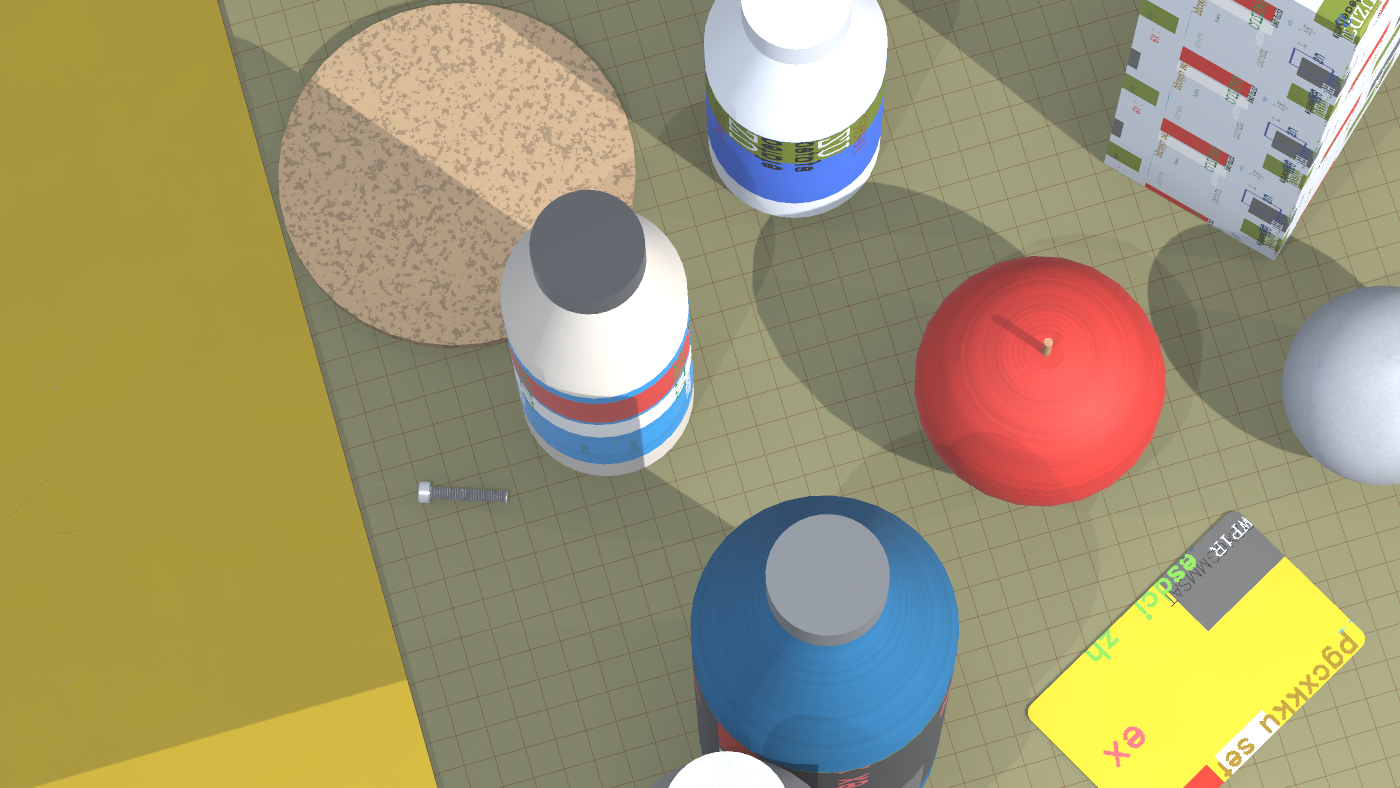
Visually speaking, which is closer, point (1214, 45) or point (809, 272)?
point (1214, 45)

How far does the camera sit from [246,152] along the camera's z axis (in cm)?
204.8

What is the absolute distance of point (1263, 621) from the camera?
1311mm

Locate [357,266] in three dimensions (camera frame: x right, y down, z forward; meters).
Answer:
(-0.100, -0.037, 1.338)

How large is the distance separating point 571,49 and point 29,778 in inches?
28.55

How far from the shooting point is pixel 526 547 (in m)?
1.321

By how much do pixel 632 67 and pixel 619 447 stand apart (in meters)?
0.128

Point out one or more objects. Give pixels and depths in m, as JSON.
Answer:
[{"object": "coaster", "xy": [442, 164], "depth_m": 1.345}, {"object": "card", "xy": [1198, 667], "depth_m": 1.308}]

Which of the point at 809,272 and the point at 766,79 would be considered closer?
the point at 766,79

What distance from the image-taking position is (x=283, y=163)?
134.6 centimetres

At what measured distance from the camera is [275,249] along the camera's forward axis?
80.17 inches

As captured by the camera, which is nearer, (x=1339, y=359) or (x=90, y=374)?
(x=1339, y=359)

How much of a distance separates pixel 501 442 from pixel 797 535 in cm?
23.5

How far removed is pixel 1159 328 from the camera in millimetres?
1334

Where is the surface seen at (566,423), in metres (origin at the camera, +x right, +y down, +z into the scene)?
(-0.037, 0.008, 1.272)

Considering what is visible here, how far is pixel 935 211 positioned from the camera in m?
1.344

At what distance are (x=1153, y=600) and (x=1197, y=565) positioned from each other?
0.65 inches

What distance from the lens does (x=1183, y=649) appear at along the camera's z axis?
1309 mm
